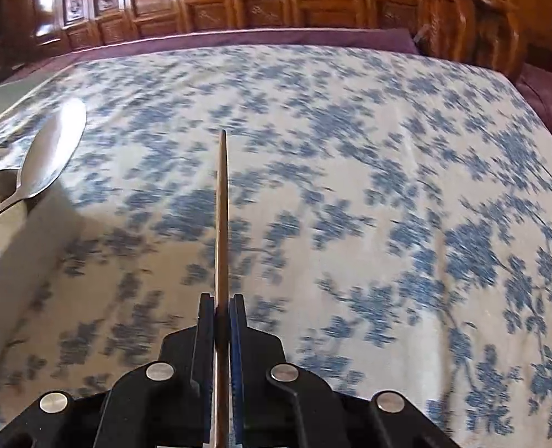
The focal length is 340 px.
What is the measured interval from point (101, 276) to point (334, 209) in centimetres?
19.0

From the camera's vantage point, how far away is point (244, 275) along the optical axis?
23.0 cm

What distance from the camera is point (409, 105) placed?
39.5cm

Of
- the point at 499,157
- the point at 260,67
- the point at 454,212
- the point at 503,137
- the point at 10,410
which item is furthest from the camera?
the point at 260,67

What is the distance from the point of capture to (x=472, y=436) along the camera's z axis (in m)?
0.143

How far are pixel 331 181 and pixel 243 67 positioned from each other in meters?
0.315

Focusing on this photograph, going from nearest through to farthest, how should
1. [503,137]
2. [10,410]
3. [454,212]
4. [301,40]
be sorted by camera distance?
[10,410] < [454,212] < [503,137] < [301,40]

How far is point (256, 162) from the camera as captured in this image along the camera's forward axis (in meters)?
0.320

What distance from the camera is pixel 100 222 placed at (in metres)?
0.273

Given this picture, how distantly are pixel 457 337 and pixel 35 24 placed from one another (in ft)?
6.887

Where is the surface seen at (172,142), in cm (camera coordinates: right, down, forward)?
(-11.3, -9.1, 35.6)

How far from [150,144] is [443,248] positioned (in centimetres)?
31.3

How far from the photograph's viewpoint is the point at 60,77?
0.613 meters

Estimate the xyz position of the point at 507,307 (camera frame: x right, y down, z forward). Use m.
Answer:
(0.169, 0.058, 0.198)

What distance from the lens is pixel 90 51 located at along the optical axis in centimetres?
121.0

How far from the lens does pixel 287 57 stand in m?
0.526

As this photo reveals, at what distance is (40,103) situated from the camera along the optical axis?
0.516 meters

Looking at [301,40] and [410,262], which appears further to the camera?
[301,40]

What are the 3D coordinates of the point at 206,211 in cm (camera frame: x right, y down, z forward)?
(-5.7, -1.0, 27.7)

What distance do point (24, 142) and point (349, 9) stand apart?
1.087 meters

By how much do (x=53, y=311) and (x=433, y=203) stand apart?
1.042 feet

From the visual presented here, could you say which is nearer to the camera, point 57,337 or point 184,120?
point 57,337

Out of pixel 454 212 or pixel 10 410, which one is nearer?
pixel 10 410
